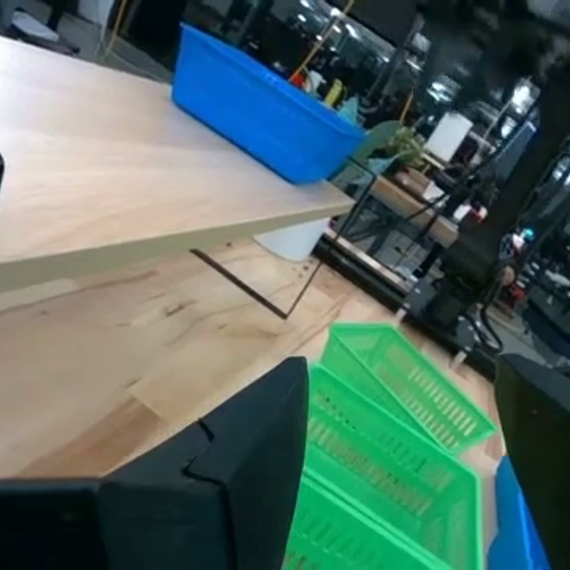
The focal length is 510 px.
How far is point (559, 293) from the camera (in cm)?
290.0
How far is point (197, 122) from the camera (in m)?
0.40
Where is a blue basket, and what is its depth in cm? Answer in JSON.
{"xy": [231, 94], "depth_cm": 39.8}
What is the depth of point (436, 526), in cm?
36.1
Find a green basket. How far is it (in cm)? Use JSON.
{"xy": [372, 458], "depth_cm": 38.3}
